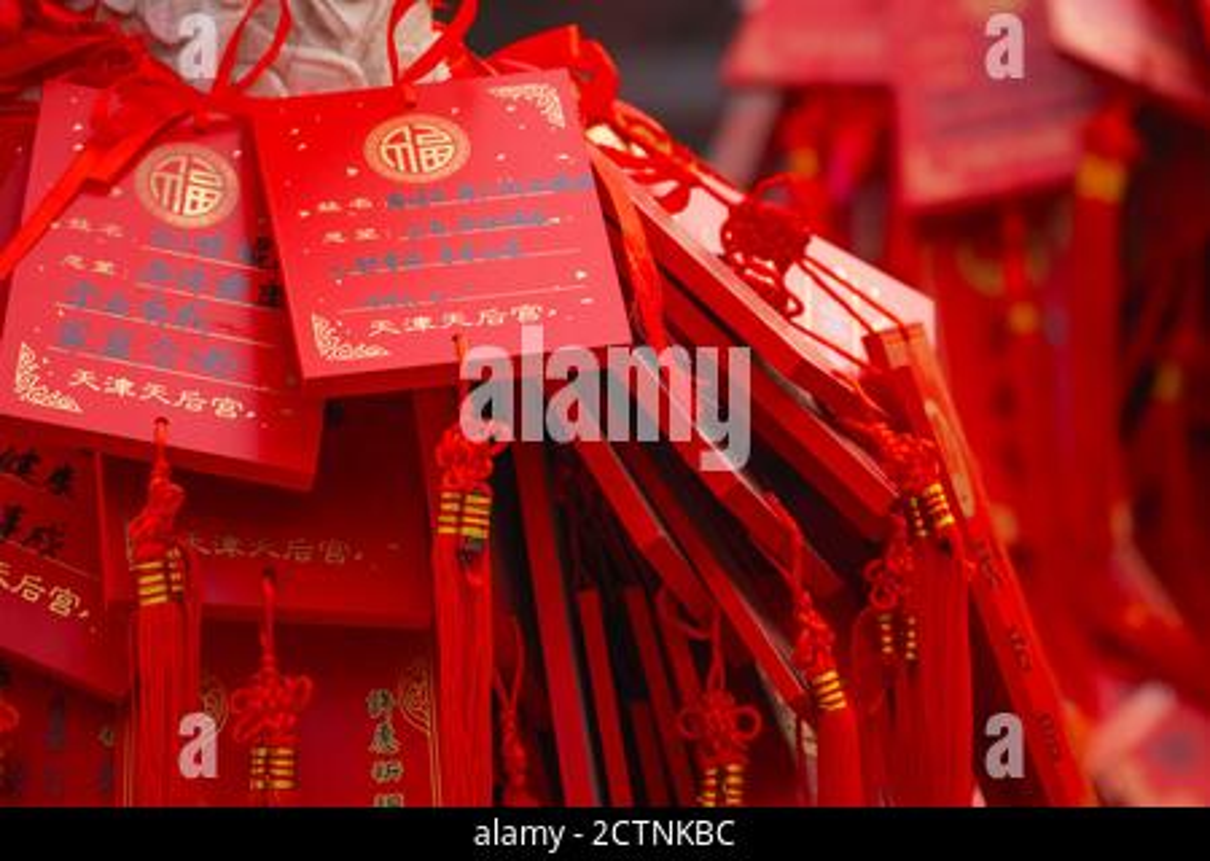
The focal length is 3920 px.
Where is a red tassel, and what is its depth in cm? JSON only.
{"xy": [466, 614], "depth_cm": 96.8}
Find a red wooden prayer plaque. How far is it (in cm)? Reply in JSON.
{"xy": [436, 227], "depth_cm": 100.2}
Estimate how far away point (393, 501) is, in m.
1.019
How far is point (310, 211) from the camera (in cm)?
100.3
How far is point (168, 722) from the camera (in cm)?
95.8
